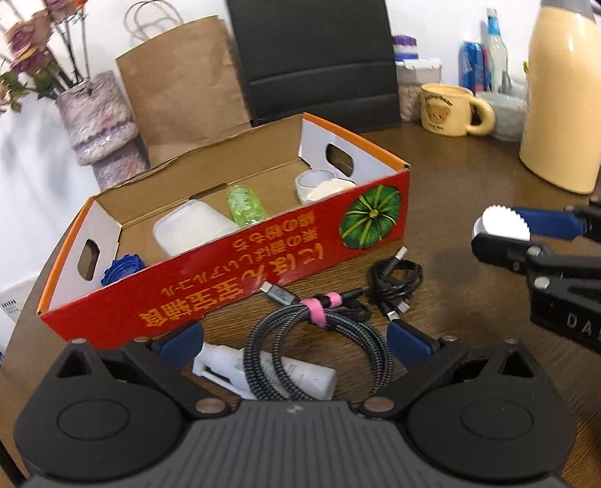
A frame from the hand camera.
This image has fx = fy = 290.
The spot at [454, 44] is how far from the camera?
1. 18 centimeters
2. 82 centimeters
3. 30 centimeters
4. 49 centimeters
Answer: 4
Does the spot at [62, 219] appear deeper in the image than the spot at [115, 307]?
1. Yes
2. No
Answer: 1
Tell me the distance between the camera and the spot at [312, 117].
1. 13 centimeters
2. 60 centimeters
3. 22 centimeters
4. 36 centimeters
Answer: 4
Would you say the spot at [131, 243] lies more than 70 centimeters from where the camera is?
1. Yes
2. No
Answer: 2
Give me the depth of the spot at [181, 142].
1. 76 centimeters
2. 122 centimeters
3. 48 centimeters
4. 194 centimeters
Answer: 3
